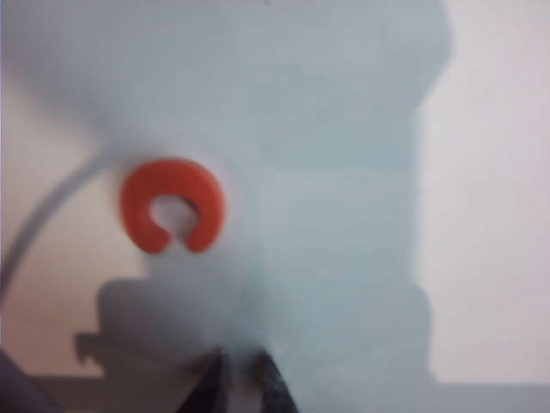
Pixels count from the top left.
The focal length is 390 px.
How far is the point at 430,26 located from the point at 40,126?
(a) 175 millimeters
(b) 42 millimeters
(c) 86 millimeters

c

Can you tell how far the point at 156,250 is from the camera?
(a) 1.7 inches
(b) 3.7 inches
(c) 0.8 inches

b

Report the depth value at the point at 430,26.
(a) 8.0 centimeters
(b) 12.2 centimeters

a

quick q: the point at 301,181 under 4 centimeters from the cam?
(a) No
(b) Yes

a

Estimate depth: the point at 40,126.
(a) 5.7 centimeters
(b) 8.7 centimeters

b

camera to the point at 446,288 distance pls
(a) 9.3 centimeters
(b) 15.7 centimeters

a

